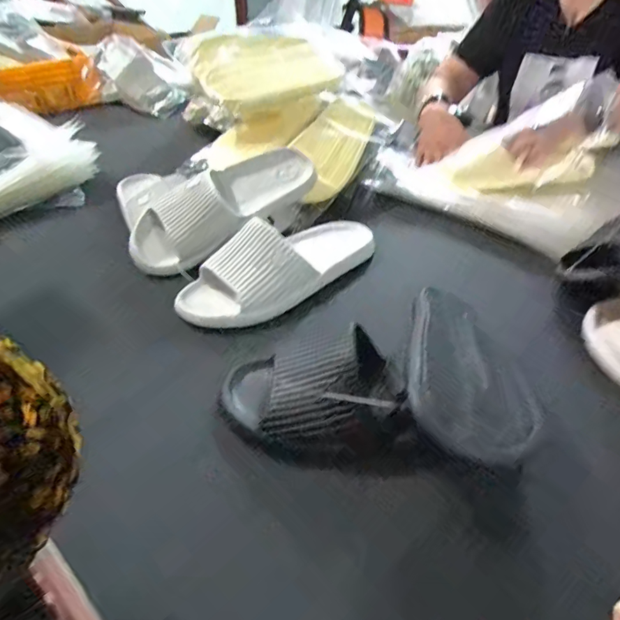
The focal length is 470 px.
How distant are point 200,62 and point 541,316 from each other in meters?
0.653

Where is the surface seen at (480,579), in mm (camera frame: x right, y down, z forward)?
(126, 201, 349)

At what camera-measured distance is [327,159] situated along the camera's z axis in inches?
29.18

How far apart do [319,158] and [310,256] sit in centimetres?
21.5

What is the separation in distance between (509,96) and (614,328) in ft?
2.408

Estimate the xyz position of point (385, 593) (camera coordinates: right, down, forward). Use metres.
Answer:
(0.057, 0.215, 0.356)

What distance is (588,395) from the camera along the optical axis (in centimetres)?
47.4

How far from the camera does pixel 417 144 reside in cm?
95.3

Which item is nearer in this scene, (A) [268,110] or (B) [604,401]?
(B) [604,401]

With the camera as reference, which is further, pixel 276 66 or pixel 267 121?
pixel 276 66

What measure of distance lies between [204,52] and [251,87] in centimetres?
9.4

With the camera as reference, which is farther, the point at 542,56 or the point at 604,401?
the point at 542,56

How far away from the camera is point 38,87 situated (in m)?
0.988

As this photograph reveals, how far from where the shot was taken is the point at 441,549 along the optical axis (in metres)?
0.362

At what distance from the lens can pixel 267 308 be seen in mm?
549

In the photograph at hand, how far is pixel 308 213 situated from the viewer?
703 mm

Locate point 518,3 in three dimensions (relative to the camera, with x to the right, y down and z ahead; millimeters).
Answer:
(421, -620, 946)

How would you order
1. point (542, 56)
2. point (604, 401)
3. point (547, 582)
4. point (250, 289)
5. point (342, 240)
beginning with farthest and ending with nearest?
point (542, 56), point (342, 240), point (250, 289), point (604, 401), point (547, 582)

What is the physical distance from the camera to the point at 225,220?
63.3 centimetres

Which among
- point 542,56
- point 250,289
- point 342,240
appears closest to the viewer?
point 250,289

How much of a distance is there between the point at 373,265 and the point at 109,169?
518mm

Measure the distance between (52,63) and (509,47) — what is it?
0.981m

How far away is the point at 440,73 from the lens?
102.3cm
